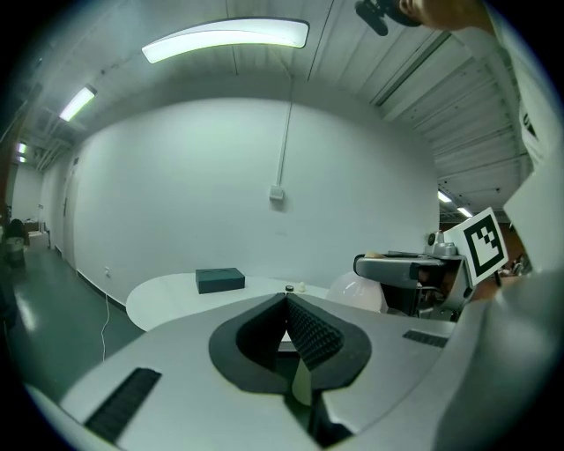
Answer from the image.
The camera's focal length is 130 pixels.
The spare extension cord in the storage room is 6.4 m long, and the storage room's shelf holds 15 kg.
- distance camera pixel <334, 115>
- 0.905 metres
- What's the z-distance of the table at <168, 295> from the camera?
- 0.455 metres
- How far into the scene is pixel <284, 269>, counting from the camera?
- 0.885 metres
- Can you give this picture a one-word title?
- Workshop
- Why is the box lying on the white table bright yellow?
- The box on the table is actually a dark teal colour, not yellow.
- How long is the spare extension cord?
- The spare extension cord is 6.4 m long.
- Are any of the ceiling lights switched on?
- Yes, several are lit.
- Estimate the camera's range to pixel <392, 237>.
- 0.957 metres
